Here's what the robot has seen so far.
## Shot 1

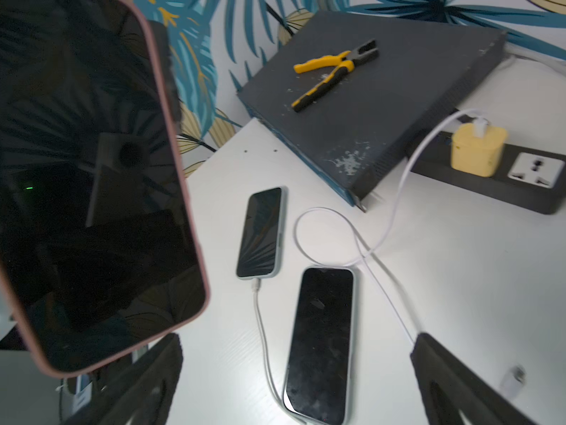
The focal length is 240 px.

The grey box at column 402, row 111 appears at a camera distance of 31.7 centimetres.
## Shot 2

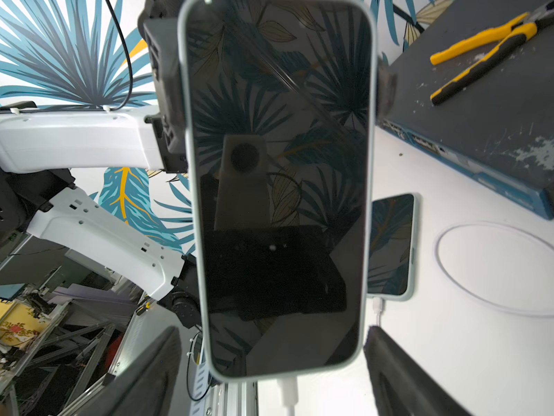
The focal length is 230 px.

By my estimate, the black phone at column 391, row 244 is 31.9 centimetres from the camera.
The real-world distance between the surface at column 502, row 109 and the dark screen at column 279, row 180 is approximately 33.8 centimetres.
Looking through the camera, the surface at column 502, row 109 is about 27.8 centimetres away.
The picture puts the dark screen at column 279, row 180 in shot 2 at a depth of 9.1 centimetres.
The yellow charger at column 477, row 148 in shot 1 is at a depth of 22.8 centimetres.
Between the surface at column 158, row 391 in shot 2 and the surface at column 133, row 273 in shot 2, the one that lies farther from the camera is the surface at column 133, row 273 in shot 2.
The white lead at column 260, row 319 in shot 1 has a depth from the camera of 32.9 centimetres.
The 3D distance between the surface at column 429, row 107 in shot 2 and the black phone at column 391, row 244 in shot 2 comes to 22.0 centimetres.
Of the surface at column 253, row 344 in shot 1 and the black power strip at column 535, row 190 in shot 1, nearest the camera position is the black power strip at column 535, row 190 in shot 1.
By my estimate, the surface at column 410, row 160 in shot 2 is 40.0 centimetres from the camera.
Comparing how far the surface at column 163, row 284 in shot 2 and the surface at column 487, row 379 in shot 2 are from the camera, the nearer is the surface at column 487, row 379 in shot 2.
